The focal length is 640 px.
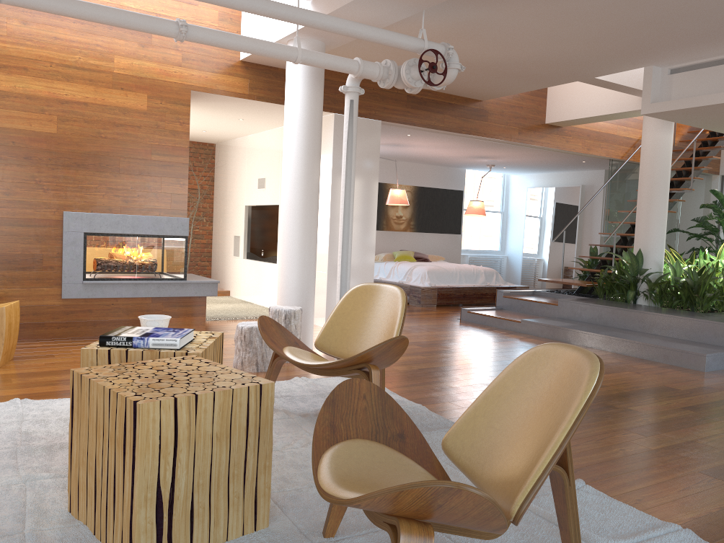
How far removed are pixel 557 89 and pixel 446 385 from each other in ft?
17.3

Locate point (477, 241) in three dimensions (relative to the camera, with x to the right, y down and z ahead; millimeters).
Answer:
(2367, -605, 13079)

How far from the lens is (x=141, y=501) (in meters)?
1.90

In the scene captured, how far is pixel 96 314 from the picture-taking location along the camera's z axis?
5.59 m

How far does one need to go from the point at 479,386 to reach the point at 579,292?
174 inches

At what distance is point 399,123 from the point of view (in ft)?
23.5

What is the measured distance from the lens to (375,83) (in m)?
6.95

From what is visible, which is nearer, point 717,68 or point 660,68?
point 717,68

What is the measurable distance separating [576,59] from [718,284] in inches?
121

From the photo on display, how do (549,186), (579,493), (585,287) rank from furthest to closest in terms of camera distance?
(549,186)
(585,287)
(579,493)

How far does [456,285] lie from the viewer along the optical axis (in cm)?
985

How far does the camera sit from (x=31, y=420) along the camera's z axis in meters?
3.26

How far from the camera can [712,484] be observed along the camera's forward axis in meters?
2.85

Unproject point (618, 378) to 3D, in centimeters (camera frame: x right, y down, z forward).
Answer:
(199, 83, 497)

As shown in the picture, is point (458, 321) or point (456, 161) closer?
point (458, 321)

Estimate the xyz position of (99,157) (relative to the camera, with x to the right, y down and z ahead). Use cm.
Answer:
(-226, -98, 550)

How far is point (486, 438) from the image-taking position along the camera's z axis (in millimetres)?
2008

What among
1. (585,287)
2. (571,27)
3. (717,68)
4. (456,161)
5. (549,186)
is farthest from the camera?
(549,186)

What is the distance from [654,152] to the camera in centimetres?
714

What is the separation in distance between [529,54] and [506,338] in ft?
9.25

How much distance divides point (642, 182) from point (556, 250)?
4.97m

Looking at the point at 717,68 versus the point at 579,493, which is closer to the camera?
the point at 579,493

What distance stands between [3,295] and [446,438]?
4456 millimetres
